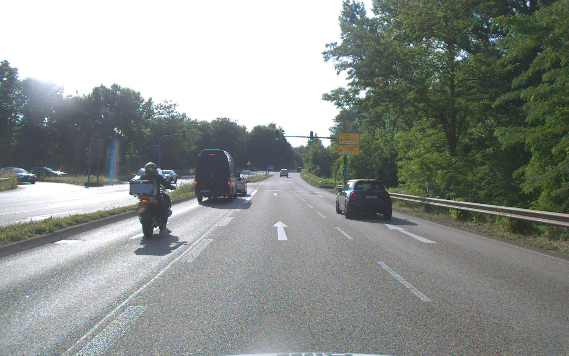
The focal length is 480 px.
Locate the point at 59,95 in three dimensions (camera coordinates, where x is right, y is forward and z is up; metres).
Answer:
(-33.85, 70.48, 11.13)

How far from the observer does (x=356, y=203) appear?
17.0m

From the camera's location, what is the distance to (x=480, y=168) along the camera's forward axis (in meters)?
29.1

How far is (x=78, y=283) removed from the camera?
6.85m

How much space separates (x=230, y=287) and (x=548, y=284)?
466 cm

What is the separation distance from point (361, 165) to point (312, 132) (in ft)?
85.7

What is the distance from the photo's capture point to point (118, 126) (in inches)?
2988

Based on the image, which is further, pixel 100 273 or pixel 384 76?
pixel 384 76

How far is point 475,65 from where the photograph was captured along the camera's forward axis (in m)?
27.6

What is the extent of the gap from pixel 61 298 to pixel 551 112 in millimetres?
14384

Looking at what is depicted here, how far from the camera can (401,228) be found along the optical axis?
1439 cm

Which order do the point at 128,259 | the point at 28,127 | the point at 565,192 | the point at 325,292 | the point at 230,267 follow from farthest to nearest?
the point at 28,127 > the point at 565,192 > the point at 128,259 > the point at 230,267 > the point at 325,292

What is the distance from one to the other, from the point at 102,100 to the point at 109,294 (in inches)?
2922

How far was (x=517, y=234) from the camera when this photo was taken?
44.1 ft

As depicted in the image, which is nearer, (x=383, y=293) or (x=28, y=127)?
(x=383, y=293)

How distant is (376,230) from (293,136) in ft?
125

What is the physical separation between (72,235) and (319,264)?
6.80 m

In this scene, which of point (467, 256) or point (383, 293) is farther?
point (467, 256)

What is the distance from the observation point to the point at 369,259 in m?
9.11

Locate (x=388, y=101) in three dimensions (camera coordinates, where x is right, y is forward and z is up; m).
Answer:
(5.40, 26.03, 3.79)

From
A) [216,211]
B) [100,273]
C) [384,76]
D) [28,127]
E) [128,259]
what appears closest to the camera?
[100,273]

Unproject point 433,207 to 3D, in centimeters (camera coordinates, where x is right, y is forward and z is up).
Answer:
(623, 2064, -133)

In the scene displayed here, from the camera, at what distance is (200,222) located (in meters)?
15.8
